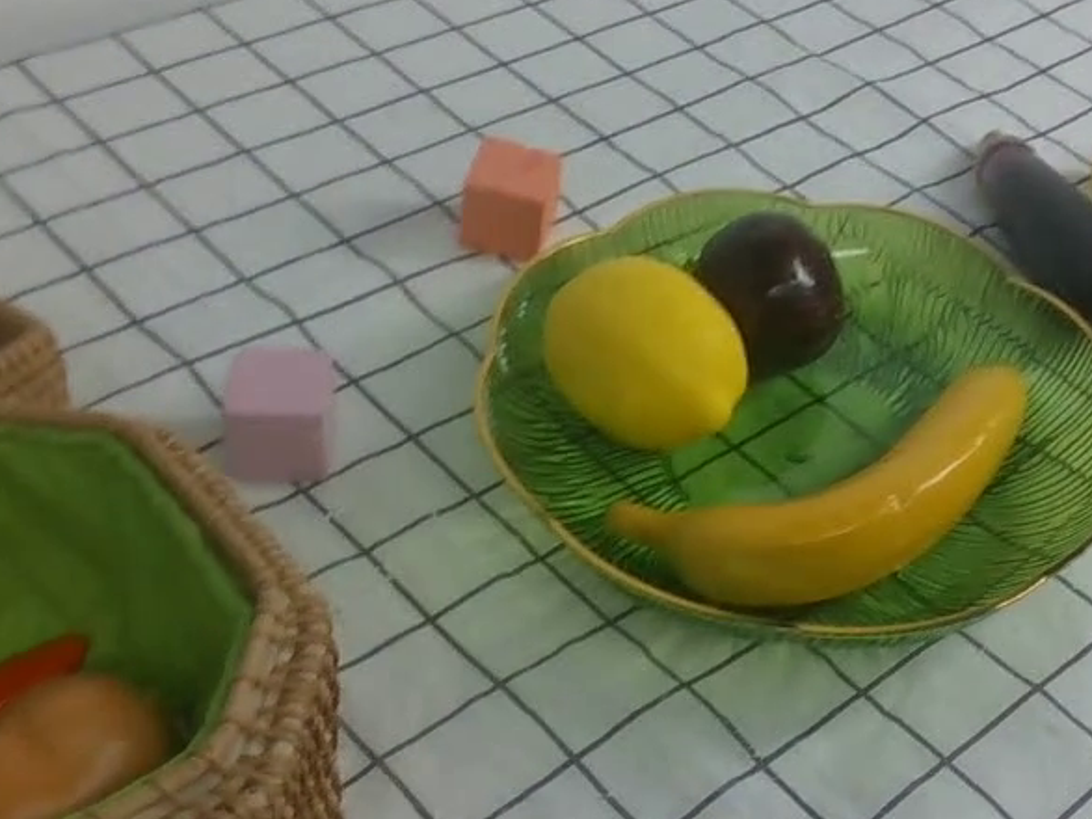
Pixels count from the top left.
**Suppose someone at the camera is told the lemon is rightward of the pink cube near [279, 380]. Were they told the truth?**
Yes.

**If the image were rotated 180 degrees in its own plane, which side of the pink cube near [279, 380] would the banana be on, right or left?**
Left.

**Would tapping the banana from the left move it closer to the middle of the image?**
No.

